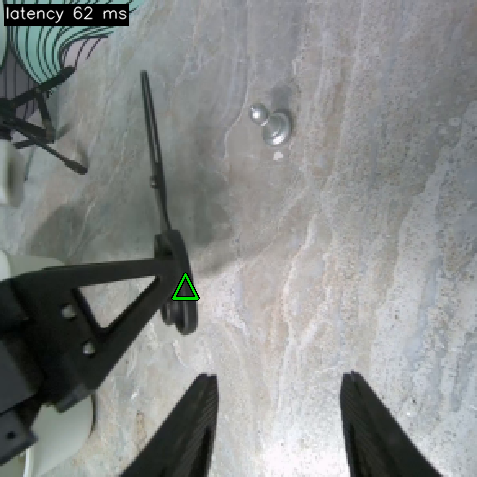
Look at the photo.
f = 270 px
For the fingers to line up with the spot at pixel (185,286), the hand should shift 63 millimeters left.
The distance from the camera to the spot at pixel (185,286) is 187 millimeters.
